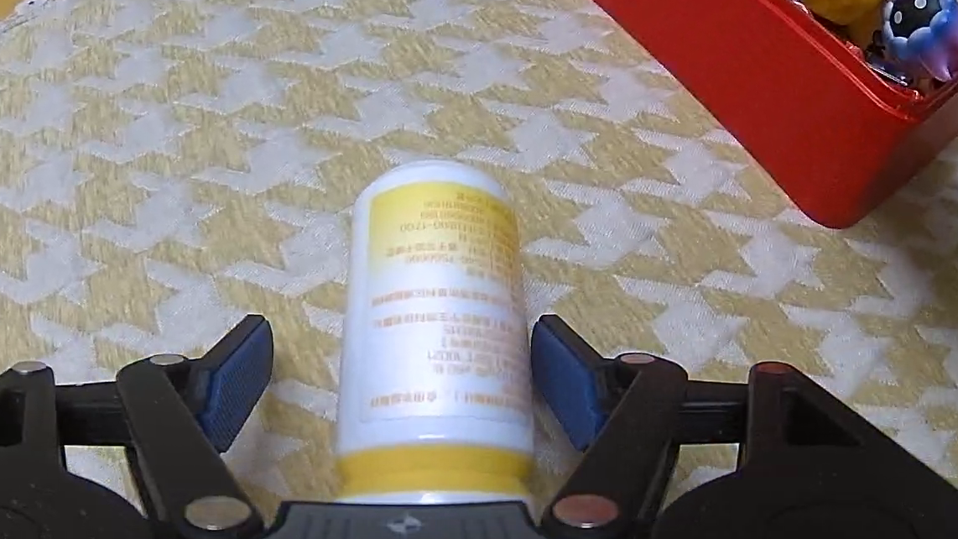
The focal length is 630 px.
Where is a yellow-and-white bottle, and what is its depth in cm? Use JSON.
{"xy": [434, 378], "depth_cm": 11.6}
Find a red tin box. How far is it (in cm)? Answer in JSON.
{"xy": [839, 135], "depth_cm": 17.0}
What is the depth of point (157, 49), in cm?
26.6
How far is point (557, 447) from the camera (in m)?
0.153
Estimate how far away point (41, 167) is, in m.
0.223
